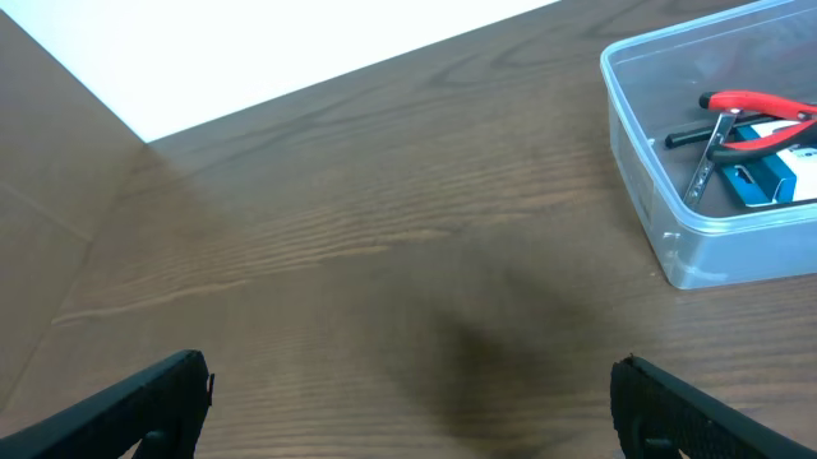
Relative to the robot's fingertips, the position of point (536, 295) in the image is higher.
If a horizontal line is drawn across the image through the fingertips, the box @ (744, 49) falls above it.
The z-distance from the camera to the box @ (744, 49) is 31.9 cm.
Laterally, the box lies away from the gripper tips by 25.9 cm to the right.
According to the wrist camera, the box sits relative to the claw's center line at 5.9 cm up.
